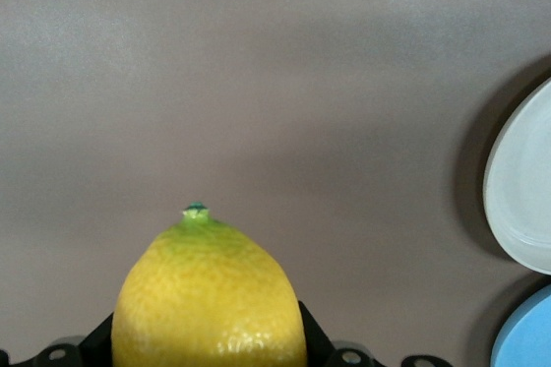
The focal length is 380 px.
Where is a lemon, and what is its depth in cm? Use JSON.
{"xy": [209, 331], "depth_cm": 9.9}
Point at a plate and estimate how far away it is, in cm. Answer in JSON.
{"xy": [517, 181], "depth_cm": 32.3}
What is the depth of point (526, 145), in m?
0.31
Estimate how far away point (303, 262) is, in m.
0.35
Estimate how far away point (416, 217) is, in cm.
34.0
